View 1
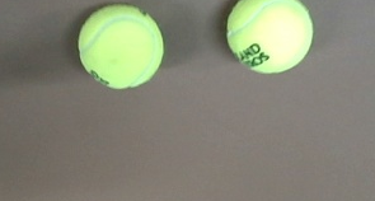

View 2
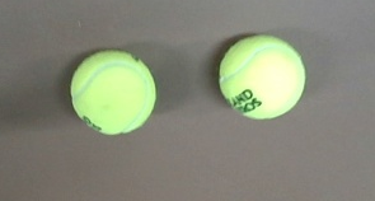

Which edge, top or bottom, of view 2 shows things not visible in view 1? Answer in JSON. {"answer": "top"}
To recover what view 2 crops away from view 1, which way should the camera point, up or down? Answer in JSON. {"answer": "down"}
